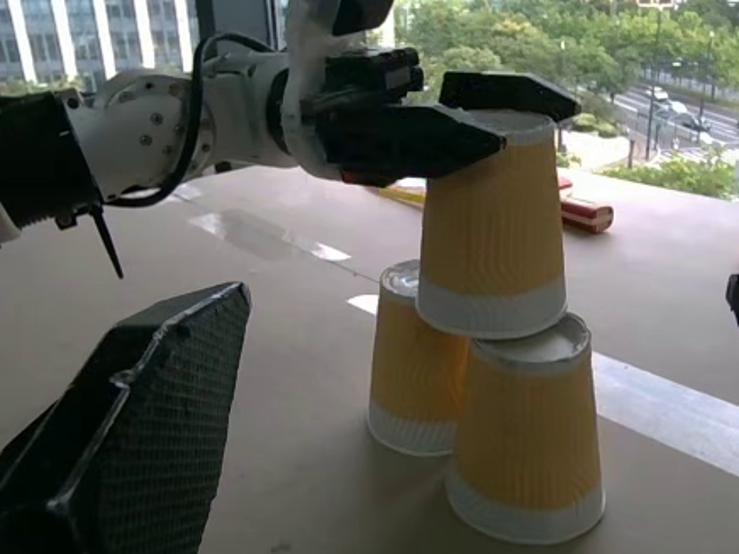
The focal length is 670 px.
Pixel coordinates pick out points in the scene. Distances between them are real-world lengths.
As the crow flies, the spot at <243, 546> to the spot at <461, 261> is one hundred fifty-five millimetres.
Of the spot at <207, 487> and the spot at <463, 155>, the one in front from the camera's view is the spot at <207, 487>.
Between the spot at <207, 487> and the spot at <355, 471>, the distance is two hundred sixty-four millimetres.
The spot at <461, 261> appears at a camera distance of two hundred eighty-one millimetres.
